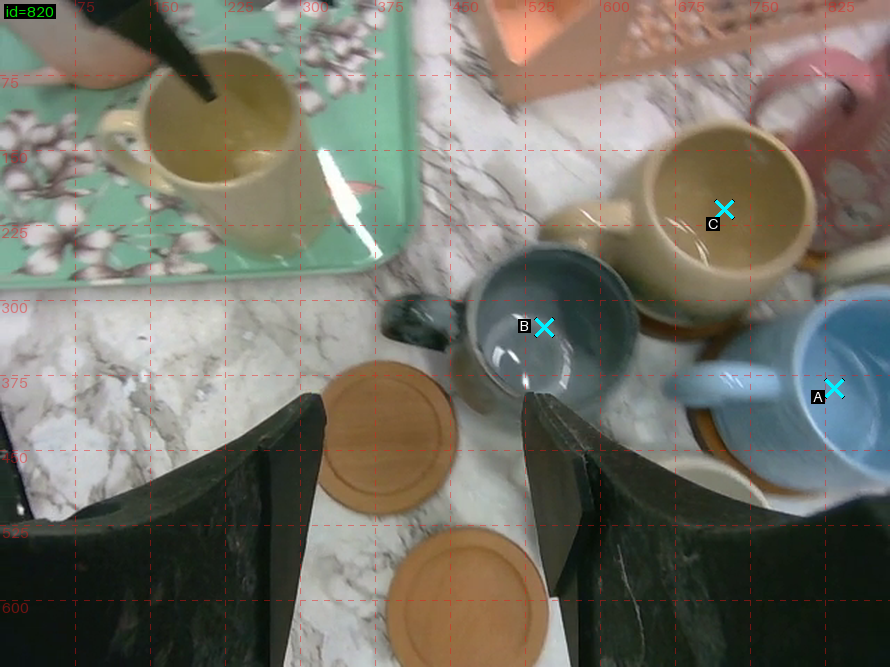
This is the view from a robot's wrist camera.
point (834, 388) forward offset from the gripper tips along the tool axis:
9.7 cm.
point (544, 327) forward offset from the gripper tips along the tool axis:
13.5 cm.
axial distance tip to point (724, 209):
17.8 cm.
